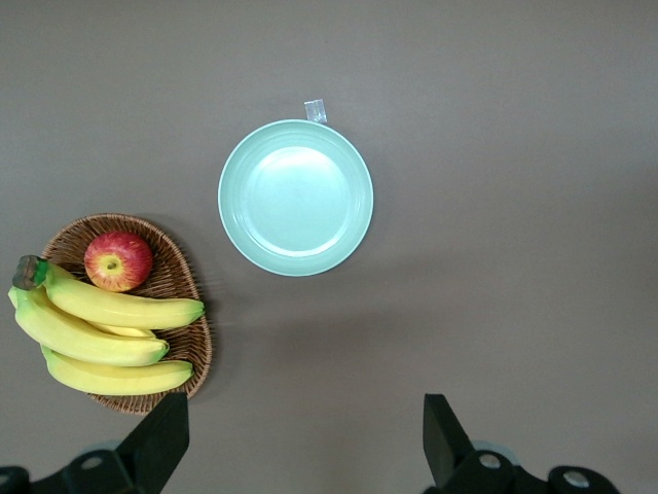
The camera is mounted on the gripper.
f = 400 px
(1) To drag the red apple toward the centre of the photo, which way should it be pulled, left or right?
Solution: right
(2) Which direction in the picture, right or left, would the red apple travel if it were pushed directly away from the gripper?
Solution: left
